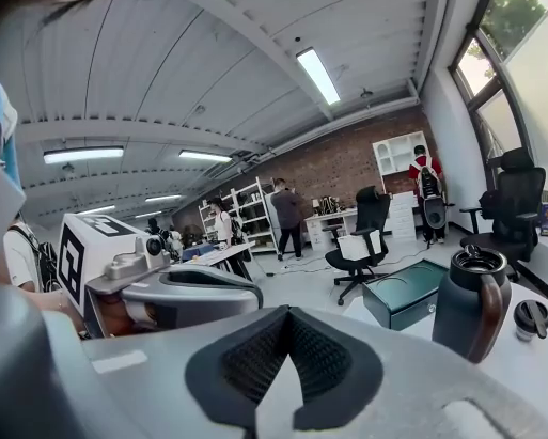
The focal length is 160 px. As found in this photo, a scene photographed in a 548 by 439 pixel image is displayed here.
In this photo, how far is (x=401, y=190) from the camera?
255.5cm

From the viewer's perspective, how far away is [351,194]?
3.150 m

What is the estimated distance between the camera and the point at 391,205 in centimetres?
232.2

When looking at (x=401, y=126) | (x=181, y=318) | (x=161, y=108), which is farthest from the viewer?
(x=401, y=126)

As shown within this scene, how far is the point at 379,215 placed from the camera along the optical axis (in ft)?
4.559

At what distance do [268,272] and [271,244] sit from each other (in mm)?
1305

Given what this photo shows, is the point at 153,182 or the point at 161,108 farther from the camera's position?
the point at 153,182

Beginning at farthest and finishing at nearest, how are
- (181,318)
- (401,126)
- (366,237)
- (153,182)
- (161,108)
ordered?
(153,182) → (401,126) → (161,108) → (366,237) → (181,318)

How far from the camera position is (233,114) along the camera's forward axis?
8.169 feet

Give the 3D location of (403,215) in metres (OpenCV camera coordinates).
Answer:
(2.134, -0.094, 2.210)

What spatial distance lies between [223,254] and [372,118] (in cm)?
356.6

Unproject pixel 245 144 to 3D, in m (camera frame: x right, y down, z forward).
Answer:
(-0.679, -1.720, 3.565)

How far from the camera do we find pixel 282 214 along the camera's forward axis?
314.1 centimetres

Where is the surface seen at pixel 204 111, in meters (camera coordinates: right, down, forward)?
(-1.096, -1.670, 2.194)

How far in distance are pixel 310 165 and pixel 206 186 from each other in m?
3.729

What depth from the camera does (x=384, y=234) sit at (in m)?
2.791

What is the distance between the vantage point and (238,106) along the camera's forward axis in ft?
7.542

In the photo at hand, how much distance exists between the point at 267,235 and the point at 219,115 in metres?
2.935

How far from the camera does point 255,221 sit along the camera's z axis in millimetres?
4600

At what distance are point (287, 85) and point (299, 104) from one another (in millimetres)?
572

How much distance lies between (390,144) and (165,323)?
3.556m

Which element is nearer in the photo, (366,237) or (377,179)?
(366,237)

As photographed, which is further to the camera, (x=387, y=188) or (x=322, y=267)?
(x=387, y=188)
